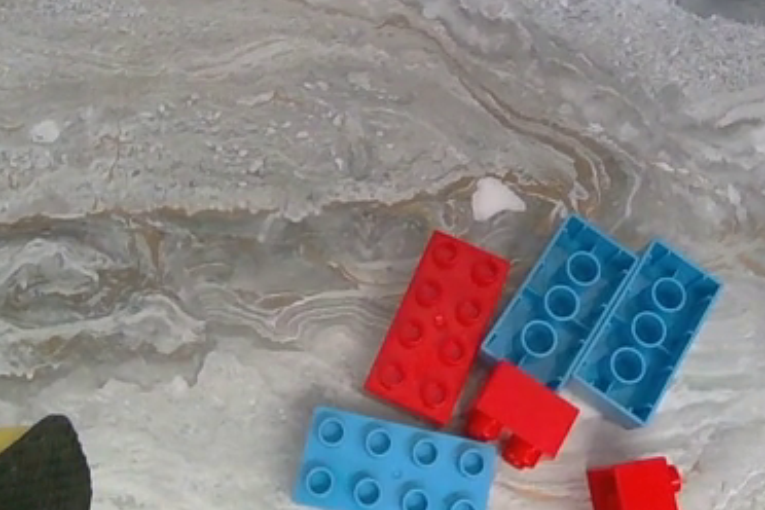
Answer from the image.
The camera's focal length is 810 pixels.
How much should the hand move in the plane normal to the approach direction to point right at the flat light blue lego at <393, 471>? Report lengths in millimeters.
left 20 millimeters and down 135 millimeters
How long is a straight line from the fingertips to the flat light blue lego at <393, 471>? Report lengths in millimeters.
188 millimeters
